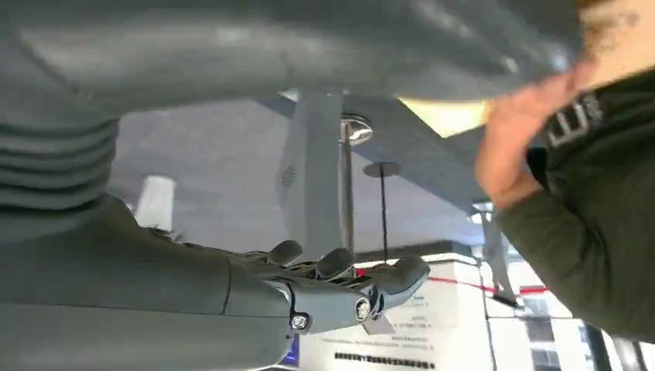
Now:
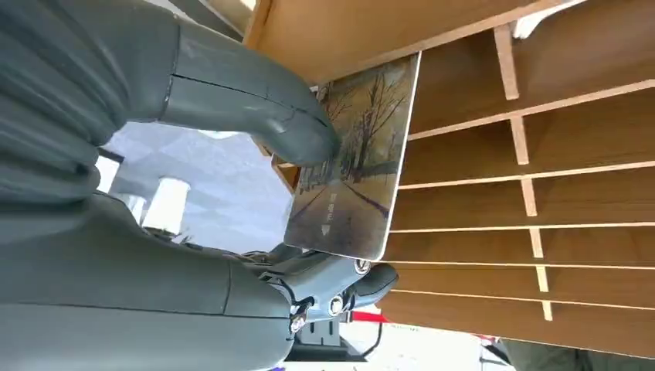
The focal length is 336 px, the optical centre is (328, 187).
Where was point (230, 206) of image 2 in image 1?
[219, 199]
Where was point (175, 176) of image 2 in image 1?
[159, 173]
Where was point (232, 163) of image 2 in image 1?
[216, 148]
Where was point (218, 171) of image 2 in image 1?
[203, 161]
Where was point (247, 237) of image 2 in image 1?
[241, 232]
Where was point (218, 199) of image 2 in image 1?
[206, 193]
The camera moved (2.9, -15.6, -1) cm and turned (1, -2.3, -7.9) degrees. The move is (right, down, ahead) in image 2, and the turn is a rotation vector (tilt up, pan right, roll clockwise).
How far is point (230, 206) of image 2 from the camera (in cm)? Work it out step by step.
Same point in image 1: (219, 199)
Lens distortion: small
With the camera's turn undone = (219, 199) rotated by (-1, 2.3, 7.9) degrees = (233, 191)
Parallax in y = 191 - 206 = -15 px
Pixels from centre = 191 - 187 = 4 px
Depth = (focal length × move down - pixels from centre × move ahead) / parallax = (336 × (-15.6) - 4 × (-1)) / (-15) = (-5241.6 - (-4)) / (-15) = -5237.6 / (-15) = 349.2 cm
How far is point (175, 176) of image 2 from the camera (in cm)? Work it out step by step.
Same point in image 1: (159, 173)
Lens distortion: small
With the camera's turn undone = (159, 173) rotated by (-1, 2.3, 7.9) degrees = (179, 157)
Parallax in y = 157 - 176 = -19 px
Pixels from centre = 157 - 187 = -30 px
Depth = (focal length × move down - pixels from centre × move ahead) / parallax = (336 × (-15.6) - (-30) × (-1)) / (-19) = (-5241.6 - 30) / (-19) = -5271.6 / (-19) = 277.5 cm
